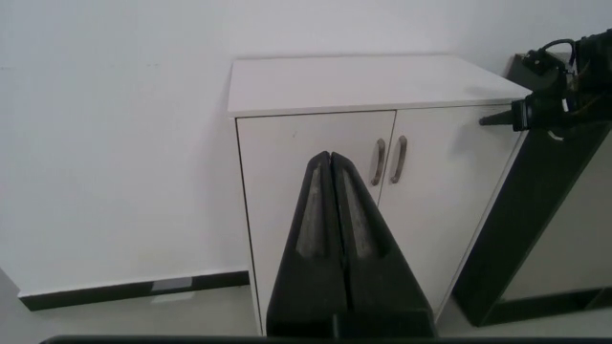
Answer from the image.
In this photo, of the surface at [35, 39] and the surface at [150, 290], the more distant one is the surface at [150, 290].
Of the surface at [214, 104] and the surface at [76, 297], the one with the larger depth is the surface at [76, 297].
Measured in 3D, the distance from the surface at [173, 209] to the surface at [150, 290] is 371mm.
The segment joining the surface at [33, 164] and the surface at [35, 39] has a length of 303mm.
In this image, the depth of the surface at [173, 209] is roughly 883mm.
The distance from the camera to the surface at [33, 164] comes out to 734mm.
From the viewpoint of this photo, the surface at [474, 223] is 718mm away.
